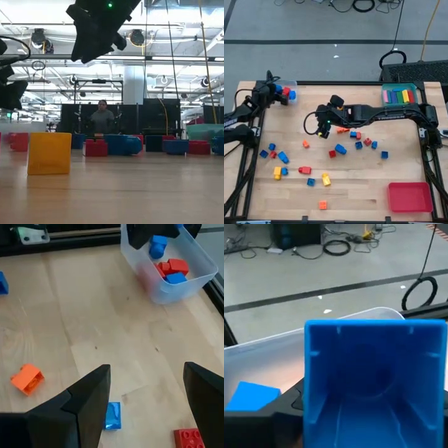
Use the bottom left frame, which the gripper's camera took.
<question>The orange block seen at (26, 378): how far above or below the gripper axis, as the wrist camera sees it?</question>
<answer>8.0 cm down in the wrist view.</answer>
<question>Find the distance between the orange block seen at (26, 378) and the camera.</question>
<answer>Roughly 24.9 cm.</answer>
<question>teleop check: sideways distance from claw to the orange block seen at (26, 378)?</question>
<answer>I'd say 13.9 cm left.</answer>
